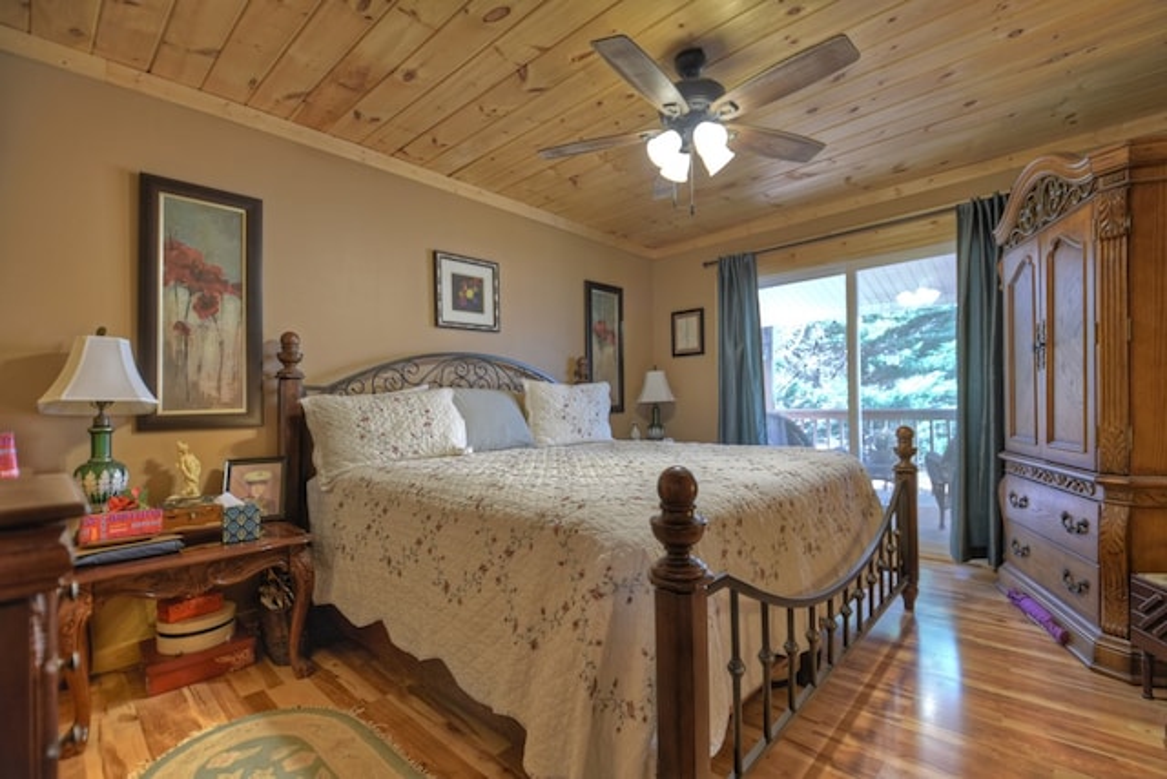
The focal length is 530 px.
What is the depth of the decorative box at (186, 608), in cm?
210.5
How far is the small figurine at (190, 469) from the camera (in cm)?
219.1
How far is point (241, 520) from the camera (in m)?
2.00
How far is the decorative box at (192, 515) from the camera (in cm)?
199.7
